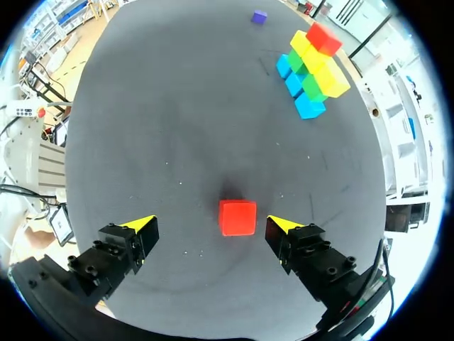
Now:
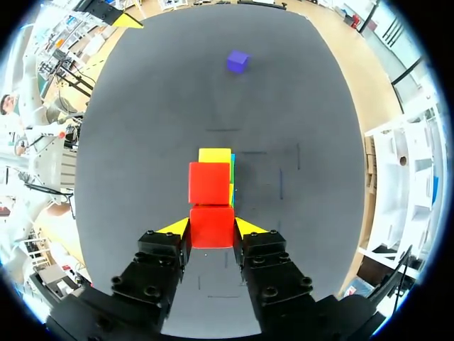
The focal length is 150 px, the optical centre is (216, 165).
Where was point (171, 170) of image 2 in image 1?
[242, 73]
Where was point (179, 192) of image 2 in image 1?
[260, 91]
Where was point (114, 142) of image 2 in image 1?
[148, 63]
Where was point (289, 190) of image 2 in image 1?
hidden
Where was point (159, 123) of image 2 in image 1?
[211, 43]
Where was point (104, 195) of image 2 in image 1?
[133, 126]
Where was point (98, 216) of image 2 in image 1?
[116, 171]
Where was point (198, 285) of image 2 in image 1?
[310, 213]
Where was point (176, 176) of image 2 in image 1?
[251, 78]
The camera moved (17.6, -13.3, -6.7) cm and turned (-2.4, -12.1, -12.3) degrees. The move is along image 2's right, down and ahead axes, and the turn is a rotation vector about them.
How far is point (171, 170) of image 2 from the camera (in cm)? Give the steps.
Match in image 1: (242, 73)
Lens distortion: too large to triangulate
Depth ≈ 23.3 cm
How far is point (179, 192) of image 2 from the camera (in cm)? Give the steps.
Match in image 1: (260, 91)
Lens distortion: too large to triangulate
Depth ≈ 22.8 cm
